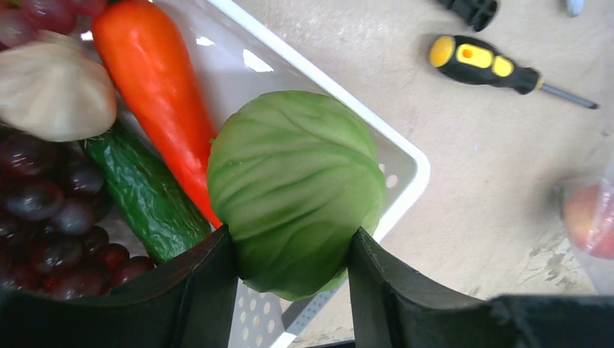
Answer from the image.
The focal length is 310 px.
I'd like the distance from the camera to the cabbage at (297,192).
A: 18.5 cm
B: 4.3 cm
C: 7.0 cm
D: 11.4 cm
D: 11.4 cm
I'd like the distance from the camera to pixel (488,151).
A: 7.8 cm
B: 56.8 cm
C: 29.3 cm
D: 15.1 cm
C: 29.3 cm
I'd like the distance from the camera to the white basket at (405,156).
A: 12.3 cm
B: 17.5 cm
B: 17.5 cm
I'd like the distance from the camera to the carrot at (156,80).
A: 23.1 cm
B: 16.3 cm
B: 16.3 cm
I'd like the distance from the camera to pixel (82,288).
A: 8.7 cm
B: 15.8 cm
C: 28.8 cm
B: 15.8 cm
